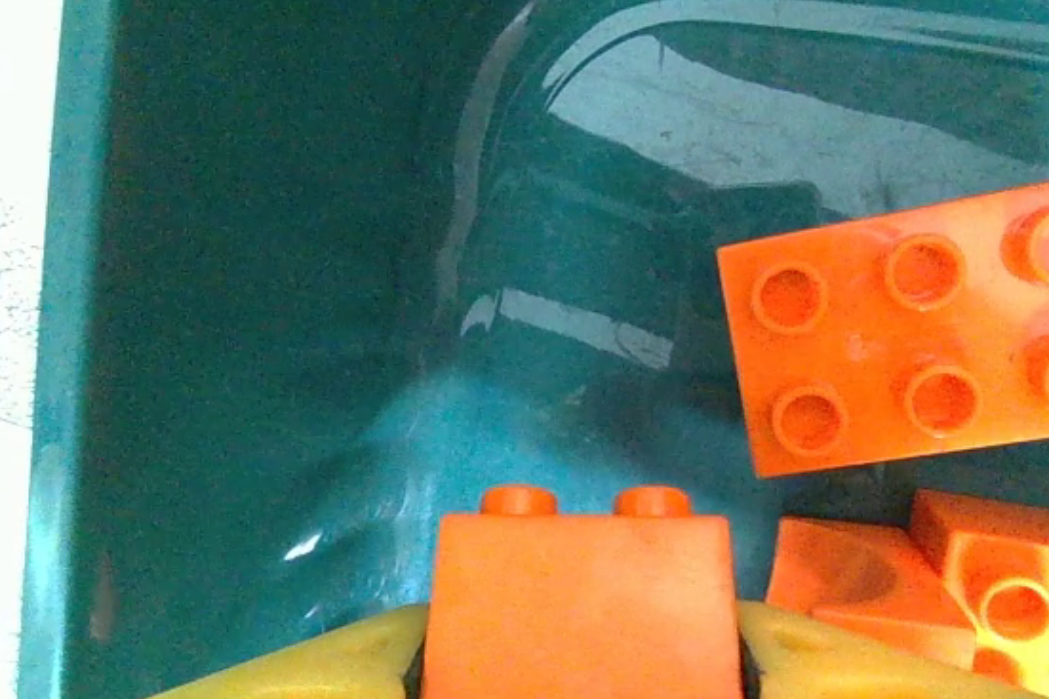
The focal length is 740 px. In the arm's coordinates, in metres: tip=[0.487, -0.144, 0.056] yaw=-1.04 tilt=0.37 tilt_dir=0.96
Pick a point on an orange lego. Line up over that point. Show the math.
Orange lego: pixel (581, 663)
Where the gripper would land: (582, 638)
Offset right in the image ≈ 0.003 m
Offset up in the image ≈ 0.007 m (measured in the arm's xy plane; from this camera angle, the point appears below the landing spot)
Image right, in the arm's axes = (cos(yaw), sin(yaw)) = (cos(-1.04), sin(-1.04)) = (0.506, -0.862)
Image up, in the arm's axes = (-sin(yaw), cos(yaw)) = (0.862, 0.506)
Move = offset right * image right + offset up * image up = 0.003 * (0.506, -0.862) + 0.007 * (0.862, 0.506) = (0.008, 0.001) m
Goal = tip + move = (0.487, -0.144) + (0.008, 0.001) = (0.495, -0.143) m
Distance to move = sqrt(0.008^2 + 0.001^2) = 0.008 m
Lined up before the move (within 0.02 m)? 0.008 < 0.02, so yes
